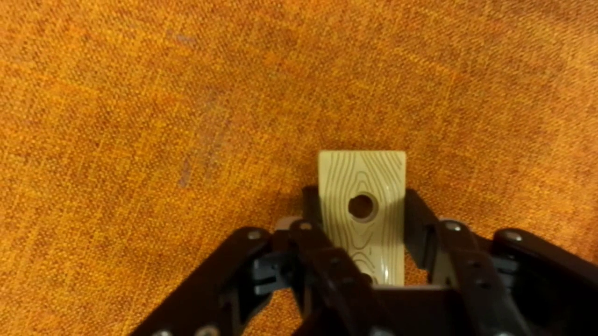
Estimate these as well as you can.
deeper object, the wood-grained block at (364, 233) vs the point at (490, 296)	The wood-grained block at (364, 233)
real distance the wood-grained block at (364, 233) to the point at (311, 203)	29mm
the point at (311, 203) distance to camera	148mm
